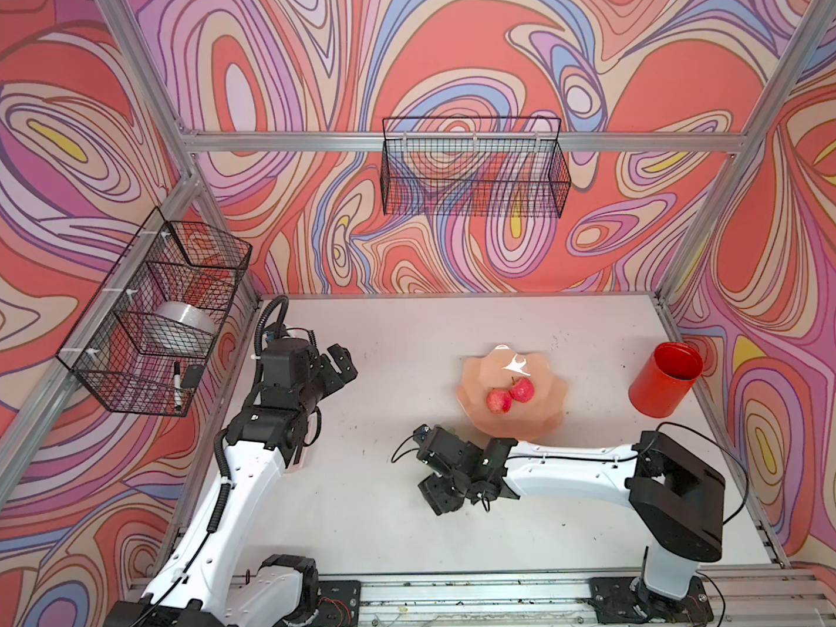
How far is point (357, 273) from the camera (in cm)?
122.0
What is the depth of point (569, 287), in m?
1.28
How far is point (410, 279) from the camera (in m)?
1.24
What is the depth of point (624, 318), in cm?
120.5
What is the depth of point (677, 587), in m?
0.61
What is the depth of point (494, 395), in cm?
96.7
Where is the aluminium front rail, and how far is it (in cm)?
(758, 599), 77.3 cm
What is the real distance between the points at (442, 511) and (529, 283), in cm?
72.6
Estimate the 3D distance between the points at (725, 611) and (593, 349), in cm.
60.4
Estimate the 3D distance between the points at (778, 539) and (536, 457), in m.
0.68
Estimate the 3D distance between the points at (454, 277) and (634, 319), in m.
0.52
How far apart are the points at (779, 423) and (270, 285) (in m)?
1.27
